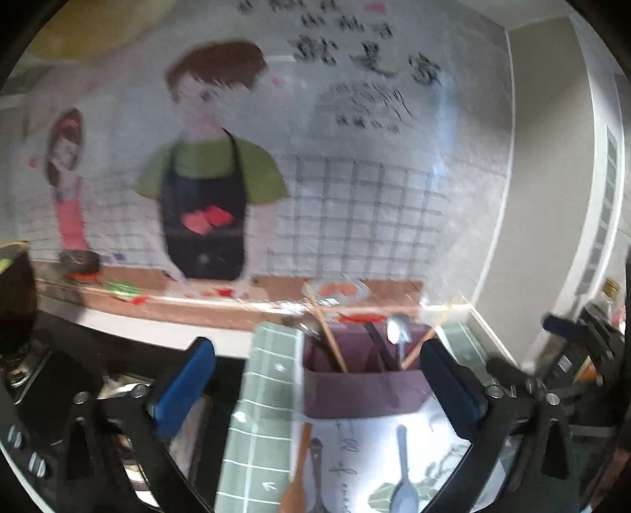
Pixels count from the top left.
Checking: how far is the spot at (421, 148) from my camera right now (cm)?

Approximately 32.2 centimetres.

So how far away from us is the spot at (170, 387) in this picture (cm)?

Approximately 6.6 centimetres.

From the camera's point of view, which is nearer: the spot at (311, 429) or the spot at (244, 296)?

The spot at (311, 429).

